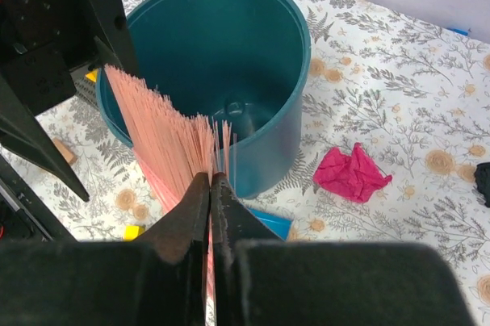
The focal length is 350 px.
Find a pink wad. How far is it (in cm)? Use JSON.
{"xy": [349, 176], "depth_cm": 53.2}
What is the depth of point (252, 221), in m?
0.09
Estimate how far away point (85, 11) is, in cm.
20.5
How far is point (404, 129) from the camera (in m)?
0.56
